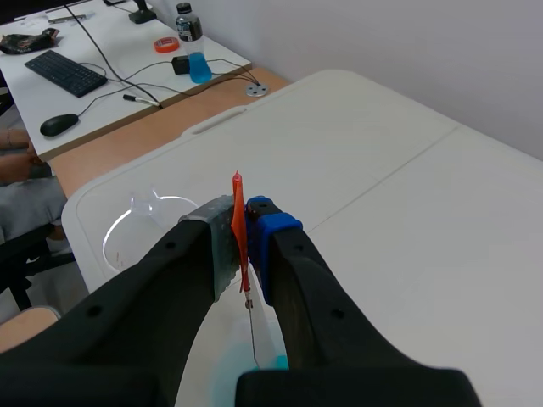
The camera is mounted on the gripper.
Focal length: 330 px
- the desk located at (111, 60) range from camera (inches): 46.6
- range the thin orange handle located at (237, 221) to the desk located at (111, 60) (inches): 52.0
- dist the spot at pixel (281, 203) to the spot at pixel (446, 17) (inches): 17.5
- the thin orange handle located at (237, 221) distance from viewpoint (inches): 4.5
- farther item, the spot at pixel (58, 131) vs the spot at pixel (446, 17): spot at pixel (58, 131)
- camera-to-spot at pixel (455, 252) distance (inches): 14.5
